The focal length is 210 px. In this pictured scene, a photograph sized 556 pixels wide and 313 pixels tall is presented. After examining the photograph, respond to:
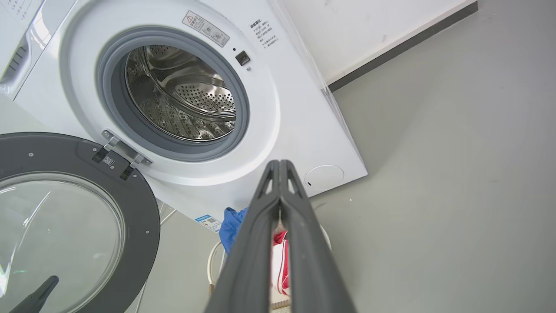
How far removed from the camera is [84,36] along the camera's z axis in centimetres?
39.2

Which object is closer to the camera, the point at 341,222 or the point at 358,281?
the point at 358,281

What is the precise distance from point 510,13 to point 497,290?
96.0 centimetres

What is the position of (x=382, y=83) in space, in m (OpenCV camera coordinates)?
(0.448, -0.298, 0.898)

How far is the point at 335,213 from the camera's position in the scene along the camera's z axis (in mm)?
642

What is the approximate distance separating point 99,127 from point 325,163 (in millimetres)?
595

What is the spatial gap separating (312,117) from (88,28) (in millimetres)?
469

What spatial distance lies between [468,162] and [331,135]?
347mm

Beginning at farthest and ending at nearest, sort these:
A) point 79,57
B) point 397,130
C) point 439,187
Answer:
point 397,130 → point 439,187 → point 79,57

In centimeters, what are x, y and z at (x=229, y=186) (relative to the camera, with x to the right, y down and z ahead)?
(-14.1, 9.7, 65.0)

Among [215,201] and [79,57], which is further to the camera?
[215,201]

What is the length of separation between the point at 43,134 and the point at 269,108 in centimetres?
50.2

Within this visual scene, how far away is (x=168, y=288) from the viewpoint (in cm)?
85.3

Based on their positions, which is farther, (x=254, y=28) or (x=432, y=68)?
(x=432, y=68)

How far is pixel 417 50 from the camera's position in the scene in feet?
2.956

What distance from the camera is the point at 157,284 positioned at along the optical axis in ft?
2.992

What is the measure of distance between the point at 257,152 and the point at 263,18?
0.314 meters

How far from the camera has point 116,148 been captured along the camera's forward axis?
560 mm

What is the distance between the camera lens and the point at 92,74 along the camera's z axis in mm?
448

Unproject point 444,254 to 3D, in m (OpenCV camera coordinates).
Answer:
(0.349, 0.206, 0.431)

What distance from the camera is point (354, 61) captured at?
3.188 feet

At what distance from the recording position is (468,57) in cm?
71.6

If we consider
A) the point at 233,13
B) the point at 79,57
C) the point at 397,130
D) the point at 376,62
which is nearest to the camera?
the point at 233,13
